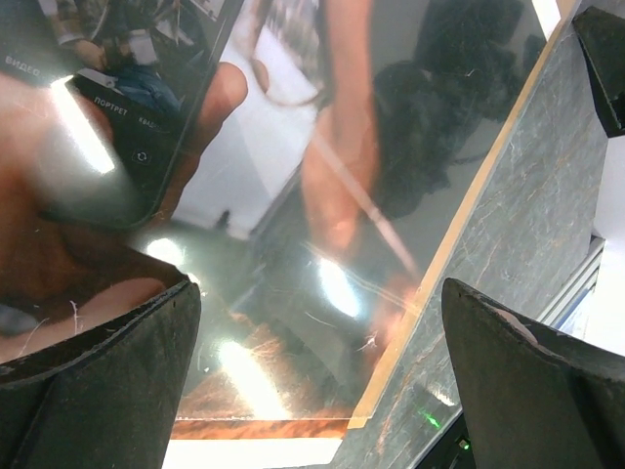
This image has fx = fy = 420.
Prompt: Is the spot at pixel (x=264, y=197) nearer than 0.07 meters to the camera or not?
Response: nope

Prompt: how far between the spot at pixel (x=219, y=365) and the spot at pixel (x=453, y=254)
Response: 0.169 meters

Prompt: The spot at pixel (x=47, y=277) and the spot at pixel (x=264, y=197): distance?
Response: 0.074 meters

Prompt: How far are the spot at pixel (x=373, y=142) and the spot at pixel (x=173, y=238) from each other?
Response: 0.095 meters

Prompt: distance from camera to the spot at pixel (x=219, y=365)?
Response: 0.174 meters

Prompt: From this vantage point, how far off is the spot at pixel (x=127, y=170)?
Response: 0.125 meters

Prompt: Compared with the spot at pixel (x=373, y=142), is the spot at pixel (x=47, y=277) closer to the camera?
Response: yep

